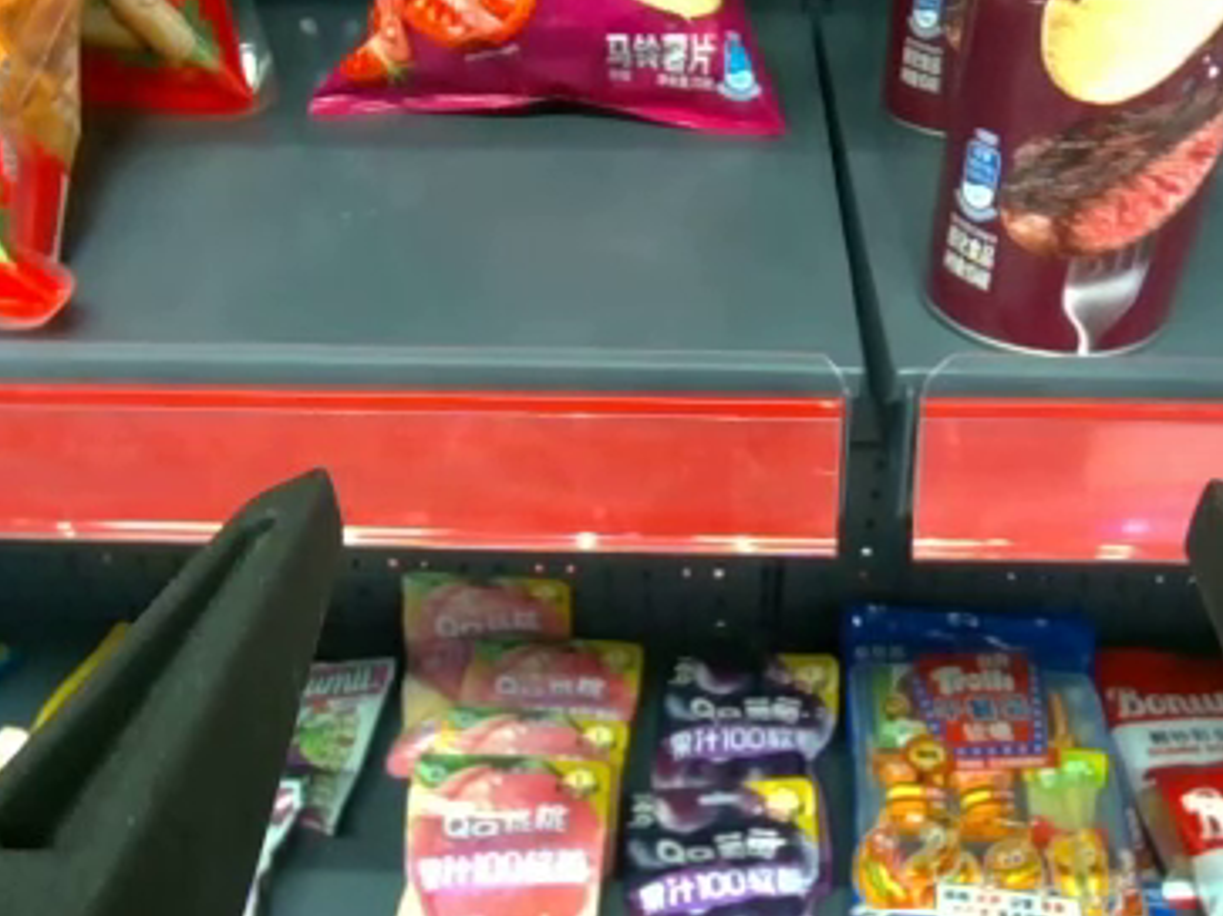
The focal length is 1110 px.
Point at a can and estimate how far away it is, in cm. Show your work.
Position in the image: (1113, 21)
Endpoints: (950, 105), (1218, 157)
Size in the image = √((1218 - 950)² + (157 - 105)²) = 273 px
Real size ≈ 6.2 cm
Depth = focal length × real size / size in the image = 1110 × 6.2 / 273 = 25.2 cm
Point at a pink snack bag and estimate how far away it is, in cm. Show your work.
Position in the image: (513, 21)
Endpoints: (368, 22), (752, 38)
Size in the image = √((752 - 368)² + (38 - 22)²) = 384 px
Real size ≈ 13.2 cm
Depth = focal length × real size / size in the image = 1110 × 13.2 / 384 = 38.2 cm
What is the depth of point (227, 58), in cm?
40.4
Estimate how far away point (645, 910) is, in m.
0.590
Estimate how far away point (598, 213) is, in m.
0.342
